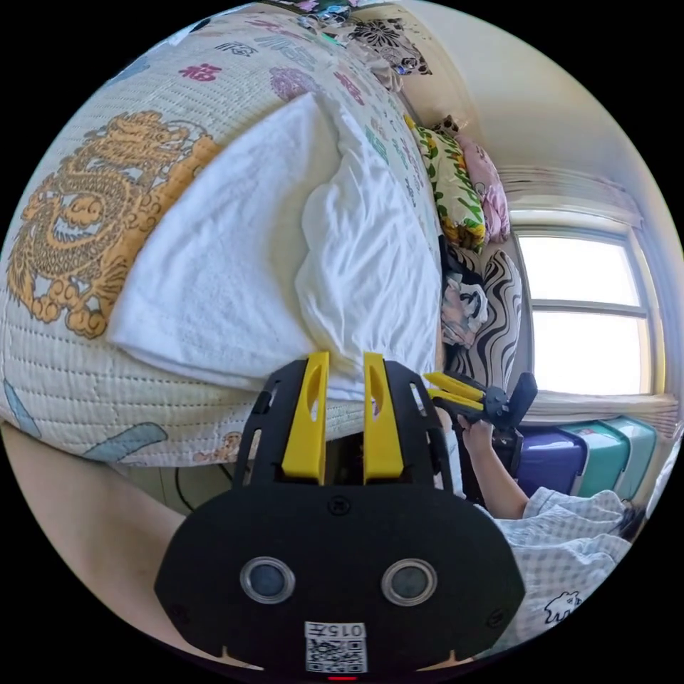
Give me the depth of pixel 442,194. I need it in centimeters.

81.2 cm

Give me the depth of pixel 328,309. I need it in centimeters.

15.9 cm

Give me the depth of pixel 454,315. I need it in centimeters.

68.2 cm

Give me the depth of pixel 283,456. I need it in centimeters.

6.5 cm

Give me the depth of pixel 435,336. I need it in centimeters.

53.8 cm

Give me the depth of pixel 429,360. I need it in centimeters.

46.4 cm

